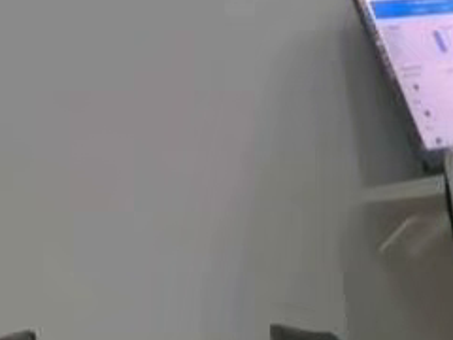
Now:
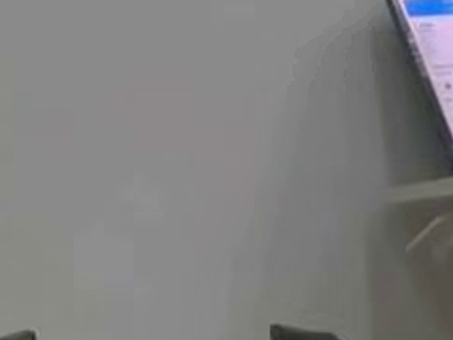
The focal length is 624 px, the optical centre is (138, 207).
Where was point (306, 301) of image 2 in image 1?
[283, 304]
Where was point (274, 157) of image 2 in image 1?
[247, 162]
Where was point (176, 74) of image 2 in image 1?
[148, 82]
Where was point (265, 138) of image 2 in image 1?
[238, 143]
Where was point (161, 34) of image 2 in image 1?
[131, 42]
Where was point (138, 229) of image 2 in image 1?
[114, 238]
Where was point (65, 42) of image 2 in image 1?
[35, 52]
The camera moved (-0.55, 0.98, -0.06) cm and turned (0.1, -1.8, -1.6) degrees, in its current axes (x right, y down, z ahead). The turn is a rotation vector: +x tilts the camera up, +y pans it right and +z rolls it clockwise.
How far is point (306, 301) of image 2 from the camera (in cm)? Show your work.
Match in image 1: (283, 304)
Lens distortion: small
With the camera's turn undone = (283, 304) rotated by (-0.1, 1.8, 1.6) degrees = (301, 310)
Shift in y = 310 − 301 = 9 px, too small to triangulate
Estimated depth ≈ 71.1 cm
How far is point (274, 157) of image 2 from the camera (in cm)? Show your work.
Match in image 1: (247, 162)
Lens distortion: small
With the camera's turn undone = (247, 162) rotated by (-0.1, 1.8, 1.6) degrees = (269, 166)
Shift in y = 166 − 157 = 9 px, too small to triangulate
Estimated depth ≈ 71.1 cm
